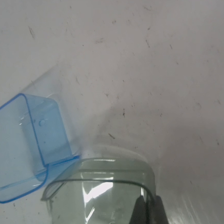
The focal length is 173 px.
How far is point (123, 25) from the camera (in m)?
0.119
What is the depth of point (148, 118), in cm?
11.2
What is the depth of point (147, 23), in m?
0.113
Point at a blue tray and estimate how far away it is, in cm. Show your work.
Location: (25, 146)
Opposite edges: (6, 103), (40, 187)
Size in the image = sqrt((40 - 6)^2 + (187 - 103)^2) = 91 px
Physical size: about 7.5 cm
Distance = focal length * physical size / size in the image = 173 * 7.5 / 91 = 14.3 cm
